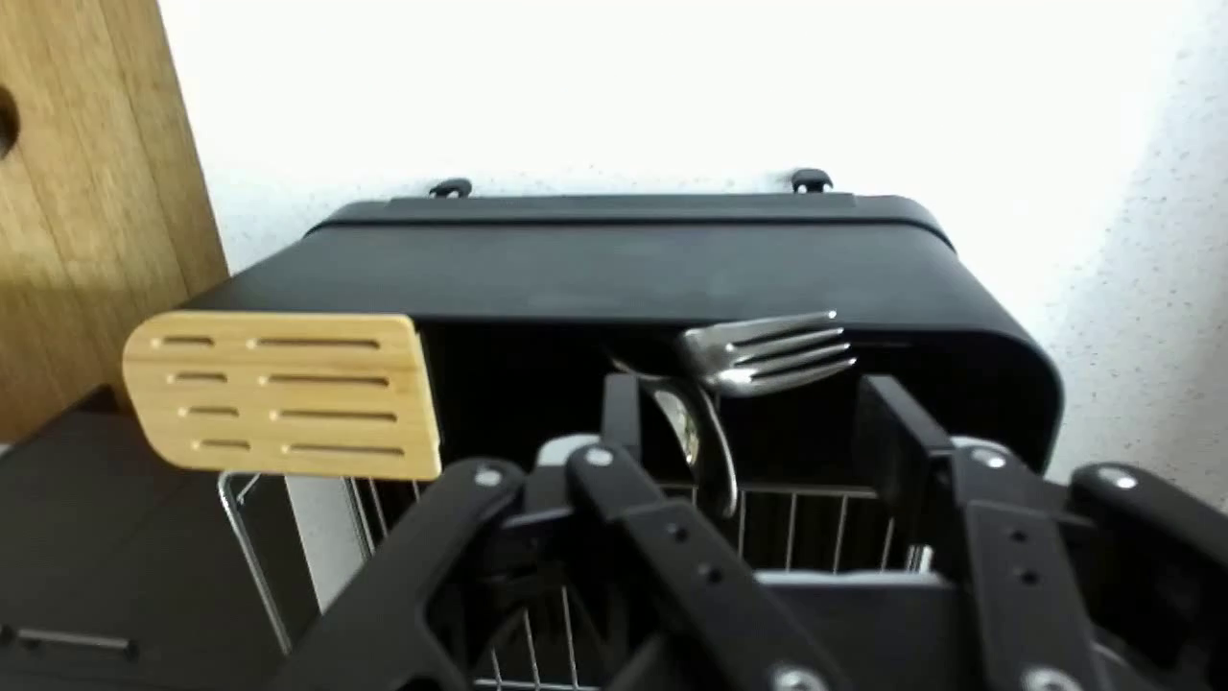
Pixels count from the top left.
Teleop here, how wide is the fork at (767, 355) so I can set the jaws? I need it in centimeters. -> 2.2 centimeters
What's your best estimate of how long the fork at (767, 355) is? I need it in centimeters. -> 4.7 centimeters
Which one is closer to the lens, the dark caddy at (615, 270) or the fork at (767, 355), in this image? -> the fork
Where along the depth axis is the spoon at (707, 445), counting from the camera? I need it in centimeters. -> 23.0 centimeters
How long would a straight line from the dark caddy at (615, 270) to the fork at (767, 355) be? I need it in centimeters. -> 7.0 centimeters
